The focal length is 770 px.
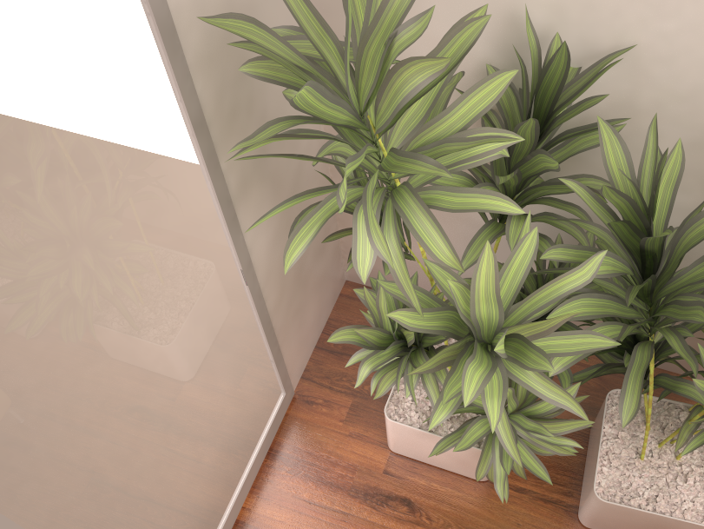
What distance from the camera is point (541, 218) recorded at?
7.50ft

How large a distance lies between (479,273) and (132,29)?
0.83 metres

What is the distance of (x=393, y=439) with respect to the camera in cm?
282

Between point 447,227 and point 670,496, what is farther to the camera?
point 447,227

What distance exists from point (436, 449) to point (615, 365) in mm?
624

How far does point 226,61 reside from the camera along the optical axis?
193 cm

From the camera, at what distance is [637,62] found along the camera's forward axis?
2.01 meters

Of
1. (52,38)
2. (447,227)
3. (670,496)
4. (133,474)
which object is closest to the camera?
(52,38)

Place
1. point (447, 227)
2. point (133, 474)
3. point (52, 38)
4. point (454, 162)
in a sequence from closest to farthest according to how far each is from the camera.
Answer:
point (52, 38)
point (454, 162)
point (133, 474)
point (447, 227)

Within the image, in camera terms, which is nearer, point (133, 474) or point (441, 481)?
point (133, 474)

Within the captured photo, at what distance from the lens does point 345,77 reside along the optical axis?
1.42 m

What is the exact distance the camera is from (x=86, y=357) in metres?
1.65

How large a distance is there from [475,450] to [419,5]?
4.75 ft

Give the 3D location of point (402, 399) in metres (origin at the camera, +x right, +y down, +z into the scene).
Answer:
(0.18, 0.49, 2.75)

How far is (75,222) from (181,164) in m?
0.39

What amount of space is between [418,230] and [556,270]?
0.56m

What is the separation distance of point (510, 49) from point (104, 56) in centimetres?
113

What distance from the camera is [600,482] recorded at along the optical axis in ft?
8.25

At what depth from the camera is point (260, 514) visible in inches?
112

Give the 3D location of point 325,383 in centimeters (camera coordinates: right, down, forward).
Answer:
(-11, 49, 314)

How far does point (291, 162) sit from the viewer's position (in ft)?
8.15

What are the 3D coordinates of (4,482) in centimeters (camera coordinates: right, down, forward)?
(-69, 43, 149)

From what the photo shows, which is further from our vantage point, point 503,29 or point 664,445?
point 664,445
